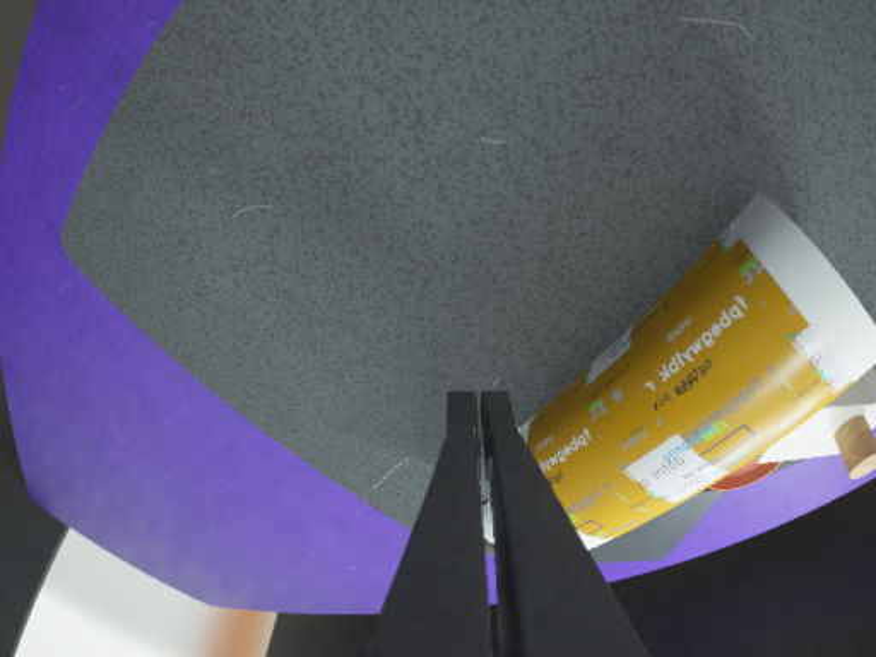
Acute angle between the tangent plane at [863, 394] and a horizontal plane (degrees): 90 deg
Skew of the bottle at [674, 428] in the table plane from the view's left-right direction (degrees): 62 deg
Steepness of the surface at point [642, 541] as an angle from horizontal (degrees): 0 deg
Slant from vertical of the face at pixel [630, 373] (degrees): 9 deg
